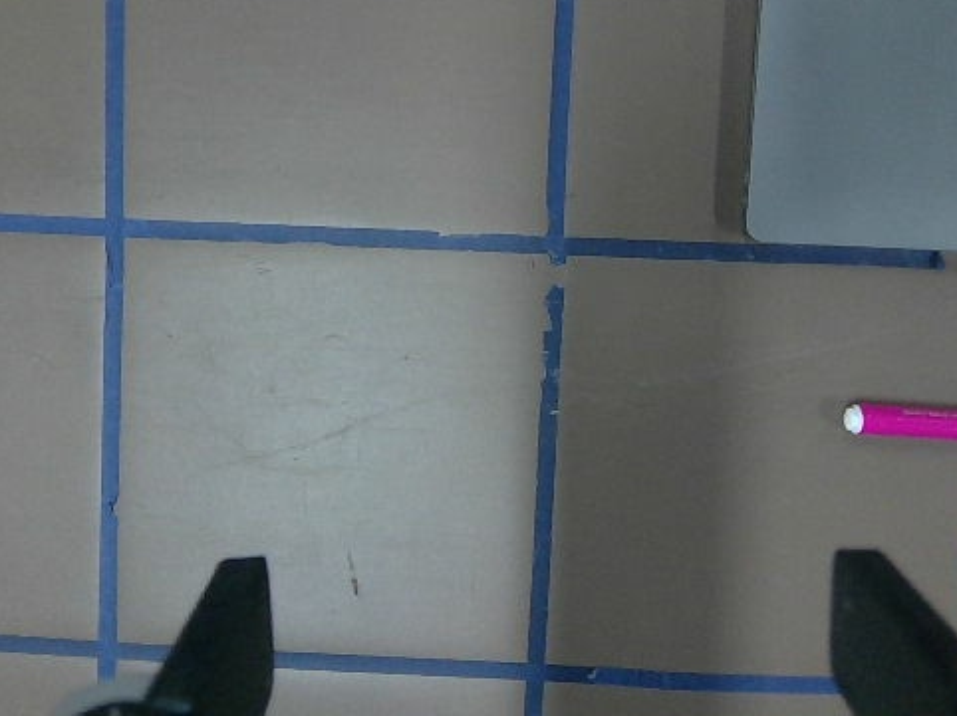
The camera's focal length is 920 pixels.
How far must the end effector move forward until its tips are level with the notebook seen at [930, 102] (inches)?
Still 13.0 in.
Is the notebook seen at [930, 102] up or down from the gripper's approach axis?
Shift up.
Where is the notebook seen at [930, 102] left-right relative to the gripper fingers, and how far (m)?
Estimate: 0.220 m right.
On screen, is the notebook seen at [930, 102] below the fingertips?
No.
